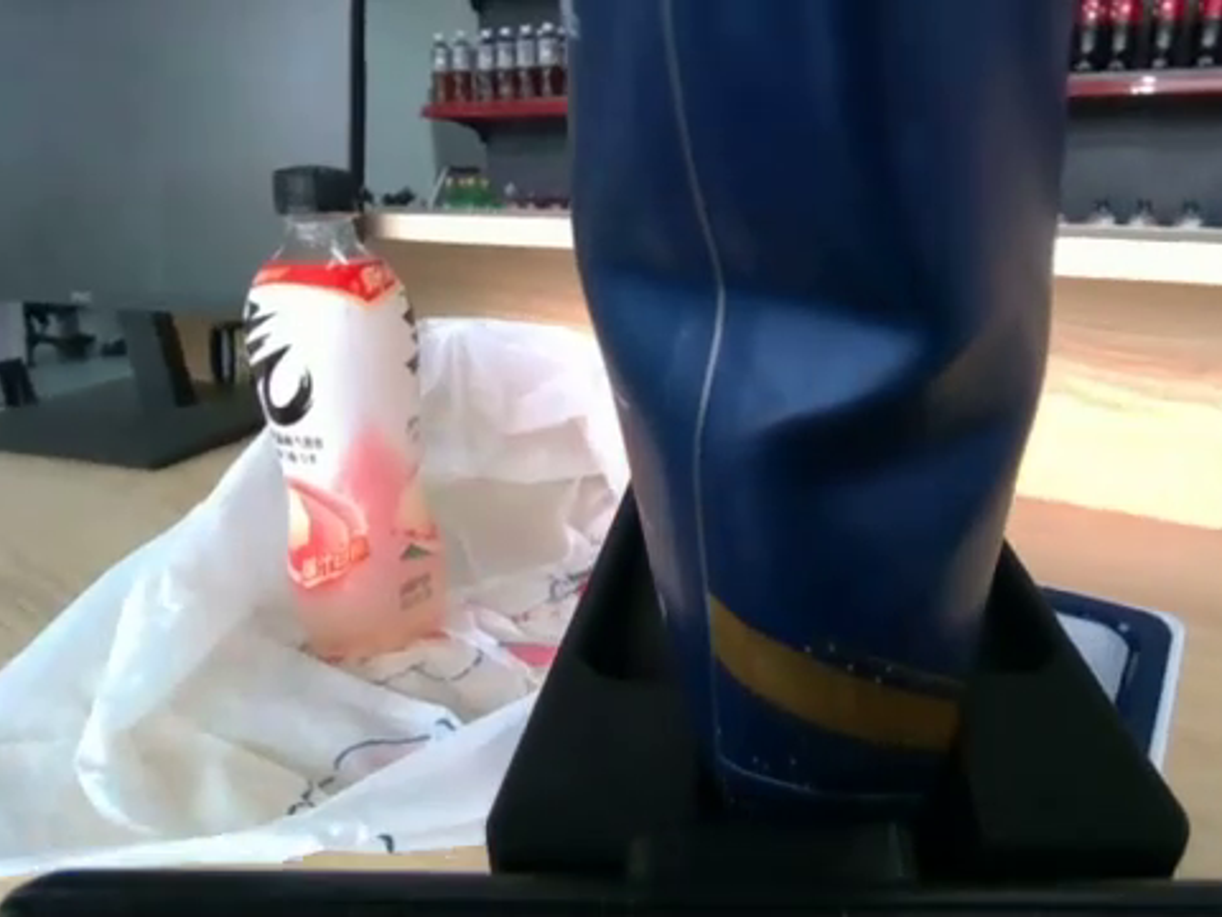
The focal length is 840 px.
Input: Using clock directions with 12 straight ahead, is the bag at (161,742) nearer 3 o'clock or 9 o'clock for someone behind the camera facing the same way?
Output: 9 o'clock.
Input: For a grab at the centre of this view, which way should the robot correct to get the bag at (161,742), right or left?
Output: Left.
